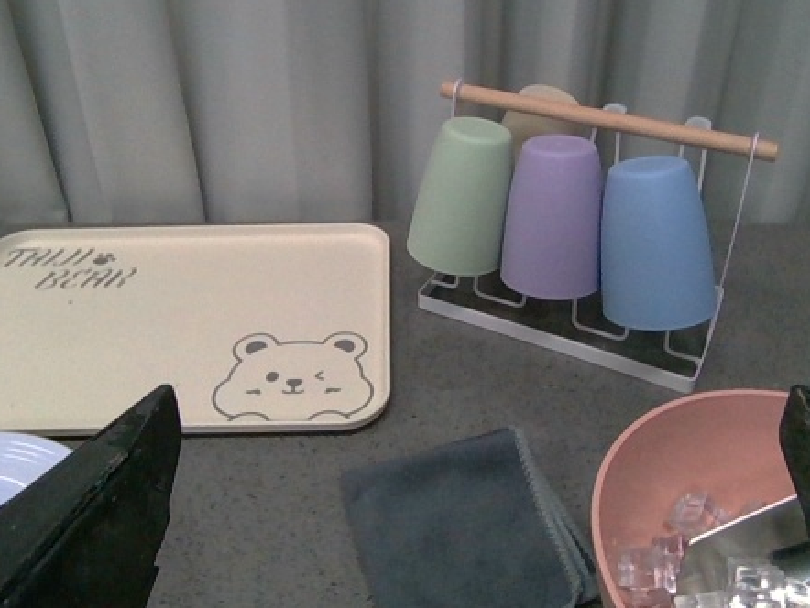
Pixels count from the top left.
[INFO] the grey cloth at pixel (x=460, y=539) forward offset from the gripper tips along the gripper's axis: 20.1 centimeters.
